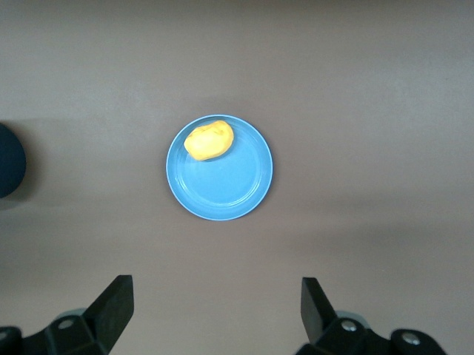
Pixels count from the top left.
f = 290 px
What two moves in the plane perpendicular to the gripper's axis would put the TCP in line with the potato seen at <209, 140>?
left by 1.4 in; up by 3.4 in
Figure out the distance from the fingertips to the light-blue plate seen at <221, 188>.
approximately 15.6 in
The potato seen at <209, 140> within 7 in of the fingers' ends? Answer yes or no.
no
